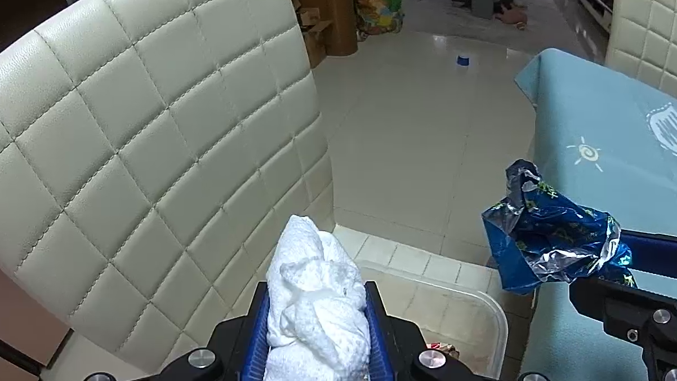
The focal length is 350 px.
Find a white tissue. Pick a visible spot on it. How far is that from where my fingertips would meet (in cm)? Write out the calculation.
Where the fingertips would meet: pixel (314, 303), depth ≈ 13.1 cm
White tissue: pixel (317, 337), depth ≈ 9.1 cm
Forward = object depth - fingertip depth = 9.1 - 13.1 = -4.0 cm
Right of the fingertips ≈ 0.1 cm
Down from the fingertips ≈ -0.1 cm
Total distance = √(forward² + right² + down²) = √((-4.0)² + 0.1² + (-0.1)²) = 4.0 cm
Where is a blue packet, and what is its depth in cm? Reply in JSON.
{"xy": [542, 238], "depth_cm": 11.1}
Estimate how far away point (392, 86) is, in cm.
178.2
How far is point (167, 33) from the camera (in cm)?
24.9
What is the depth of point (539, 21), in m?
2.41
